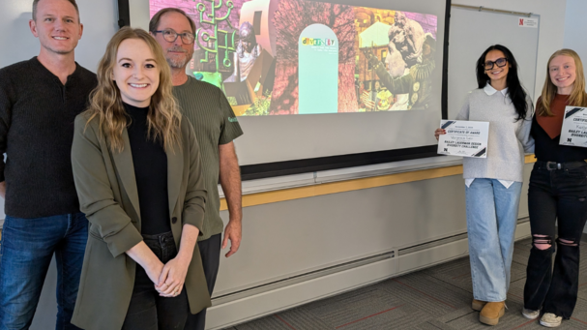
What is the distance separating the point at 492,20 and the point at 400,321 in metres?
2.52

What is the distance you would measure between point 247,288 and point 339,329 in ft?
1.98

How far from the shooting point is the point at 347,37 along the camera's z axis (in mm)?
2928

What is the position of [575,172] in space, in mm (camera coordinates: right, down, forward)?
(1608, 44, 2563)

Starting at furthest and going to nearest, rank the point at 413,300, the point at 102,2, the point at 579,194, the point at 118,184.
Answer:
the point at 413,300 → the point at 579,194 → the point at 102,2 → the point at 118,184

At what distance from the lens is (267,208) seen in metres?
2.76

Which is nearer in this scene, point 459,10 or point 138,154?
point 138,154

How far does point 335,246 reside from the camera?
310 cm

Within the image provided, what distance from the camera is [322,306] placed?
3.00 metres

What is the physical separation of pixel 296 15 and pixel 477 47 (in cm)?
173

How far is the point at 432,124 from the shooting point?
3492 mm

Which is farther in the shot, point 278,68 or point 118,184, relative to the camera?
point 278,68

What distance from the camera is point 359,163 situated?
309cm

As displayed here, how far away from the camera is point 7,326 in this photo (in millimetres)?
1772

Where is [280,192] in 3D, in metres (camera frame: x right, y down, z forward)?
(-0.08, 0.17, 2.78)

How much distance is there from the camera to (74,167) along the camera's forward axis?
1359 mm

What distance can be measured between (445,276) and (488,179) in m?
1.04

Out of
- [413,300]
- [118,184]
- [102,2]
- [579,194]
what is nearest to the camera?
[118,184]

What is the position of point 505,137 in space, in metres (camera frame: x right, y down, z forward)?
(1.27, -0.16, 2.71)

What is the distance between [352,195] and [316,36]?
3.58 ft

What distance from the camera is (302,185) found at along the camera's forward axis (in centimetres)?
283

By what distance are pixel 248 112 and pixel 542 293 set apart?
6.87 ft

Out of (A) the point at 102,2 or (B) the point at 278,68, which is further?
(B) the point at 278,68
